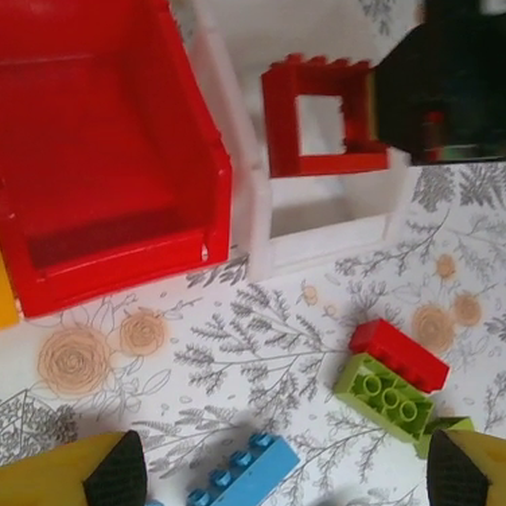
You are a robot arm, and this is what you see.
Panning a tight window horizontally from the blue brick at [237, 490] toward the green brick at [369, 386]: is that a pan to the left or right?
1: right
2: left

1

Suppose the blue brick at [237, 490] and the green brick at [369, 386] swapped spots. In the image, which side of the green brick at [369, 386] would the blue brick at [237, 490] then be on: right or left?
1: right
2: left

1

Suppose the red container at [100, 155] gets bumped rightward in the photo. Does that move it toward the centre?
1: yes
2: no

1

